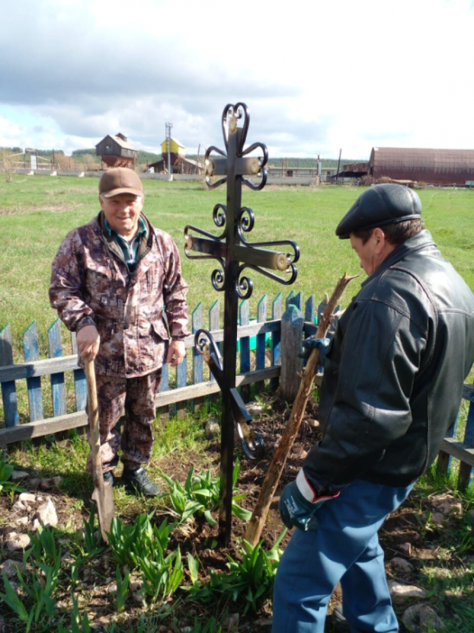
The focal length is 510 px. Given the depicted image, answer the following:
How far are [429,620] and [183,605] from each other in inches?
44.6

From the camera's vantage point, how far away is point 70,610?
2334 millimetres

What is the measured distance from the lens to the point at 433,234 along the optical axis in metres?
14.0

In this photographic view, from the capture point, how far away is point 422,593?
2480mm

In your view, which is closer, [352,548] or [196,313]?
[352,548]

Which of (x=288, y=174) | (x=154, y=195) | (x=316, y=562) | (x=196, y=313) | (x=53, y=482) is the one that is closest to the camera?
(x=316, y=562)

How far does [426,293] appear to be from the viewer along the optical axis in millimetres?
1565

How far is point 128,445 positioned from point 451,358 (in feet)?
7.41

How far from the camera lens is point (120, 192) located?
2643mm

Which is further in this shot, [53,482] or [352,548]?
[53,482]

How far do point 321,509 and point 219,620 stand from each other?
955 mm

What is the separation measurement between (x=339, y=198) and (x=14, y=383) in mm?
25837

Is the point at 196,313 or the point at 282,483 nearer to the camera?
the point at 282,483

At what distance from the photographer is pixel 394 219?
5.53 feet

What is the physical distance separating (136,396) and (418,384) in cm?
194

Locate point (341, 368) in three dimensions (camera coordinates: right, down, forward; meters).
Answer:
(0.33, 0.17, 1.61)

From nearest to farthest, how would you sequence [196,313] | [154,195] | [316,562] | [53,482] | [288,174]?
1. [316,562]
2. [53,482]
3. [196,313]
4. [154,195]
5. [288,174]

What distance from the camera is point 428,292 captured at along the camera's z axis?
1.57m

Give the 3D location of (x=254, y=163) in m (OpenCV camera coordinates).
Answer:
(0.07, -0.61, 2.03)

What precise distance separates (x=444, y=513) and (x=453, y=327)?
1.89 meters

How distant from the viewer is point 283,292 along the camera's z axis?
7824mm

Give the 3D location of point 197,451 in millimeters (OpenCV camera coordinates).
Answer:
(-290, 995, 3729)

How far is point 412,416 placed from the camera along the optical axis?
168 centimetres
